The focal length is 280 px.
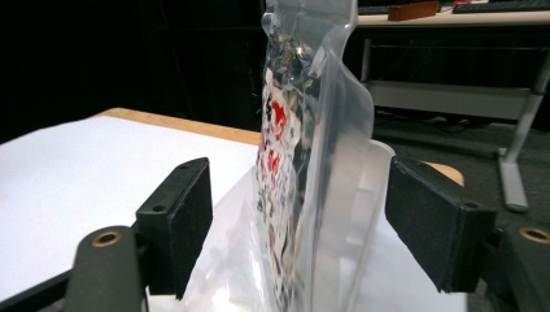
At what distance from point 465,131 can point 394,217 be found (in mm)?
2040

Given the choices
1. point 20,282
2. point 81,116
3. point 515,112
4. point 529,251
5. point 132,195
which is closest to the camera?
point 529,251

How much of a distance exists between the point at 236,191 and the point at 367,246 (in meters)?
0.169

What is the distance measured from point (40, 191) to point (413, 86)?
1601mm

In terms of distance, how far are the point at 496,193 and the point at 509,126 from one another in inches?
31.07

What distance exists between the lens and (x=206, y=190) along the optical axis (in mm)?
94

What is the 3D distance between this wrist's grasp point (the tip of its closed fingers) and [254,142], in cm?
36.5

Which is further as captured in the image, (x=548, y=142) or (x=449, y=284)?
(x=548, y=142)

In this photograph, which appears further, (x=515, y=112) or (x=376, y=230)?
(x=515, y=112)

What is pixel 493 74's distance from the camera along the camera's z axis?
1.417 meters

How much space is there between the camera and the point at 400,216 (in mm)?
93

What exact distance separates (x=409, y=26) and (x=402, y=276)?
3.077 ft

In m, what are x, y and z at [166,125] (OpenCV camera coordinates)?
(-0.217, -0.061, 0.568)

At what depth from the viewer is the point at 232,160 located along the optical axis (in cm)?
42.9

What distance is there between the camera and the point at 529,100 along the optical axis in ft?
4.060

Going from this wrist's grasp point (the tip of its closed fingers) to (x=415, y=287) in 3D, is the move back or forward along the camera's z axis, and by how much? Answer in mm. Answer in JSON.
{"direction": "forward", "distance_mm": 127}

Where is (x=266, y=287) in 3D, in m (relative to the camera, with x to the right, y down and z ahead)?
(-0.007, 0.114, 0.243)

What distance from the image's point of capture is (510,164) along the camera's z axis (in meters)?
1.392

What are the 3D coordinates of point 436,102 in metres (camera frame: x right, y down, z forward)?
(0.855, -0.283, 1.481)

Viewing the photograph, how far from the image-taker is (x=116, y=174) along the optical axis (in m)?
0.418

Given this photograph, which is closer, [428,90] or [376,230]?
[376,230]

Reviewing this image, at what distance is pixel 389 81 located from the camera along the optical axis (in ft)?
5.250

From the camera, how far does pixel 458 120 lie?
69.39 inches

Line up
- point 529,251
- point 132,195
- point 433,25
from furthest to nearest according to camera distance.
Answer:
point 433,25, point 132,195, point 529,251

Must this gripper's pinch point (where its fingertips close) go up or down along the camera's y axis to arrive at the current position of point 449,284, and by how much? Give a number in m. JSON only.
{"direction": "down", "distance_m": 0.026}

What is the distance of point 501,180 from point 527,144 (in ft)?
1.501

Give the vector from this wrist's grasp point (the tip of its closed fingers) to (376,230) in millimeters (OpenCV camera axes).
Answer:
(99, 72, 183)
